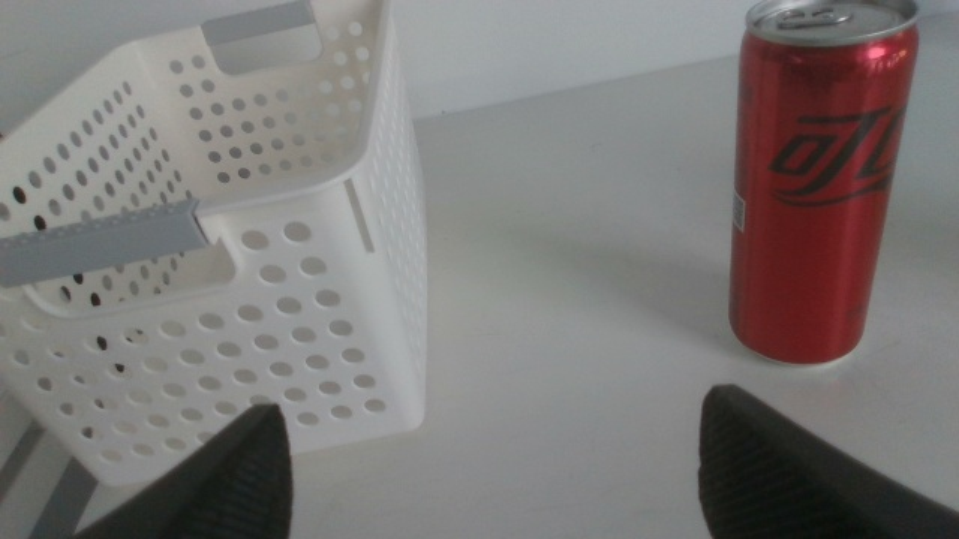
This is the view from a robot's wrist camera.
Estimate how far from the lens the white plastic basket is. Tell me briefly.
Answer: From where the picture was taken, the white plastic basket is about 23.0 cm away.
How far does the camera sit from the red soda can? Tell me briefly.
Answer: Looking through the camera, the red soda can is about 22.2 cm away.
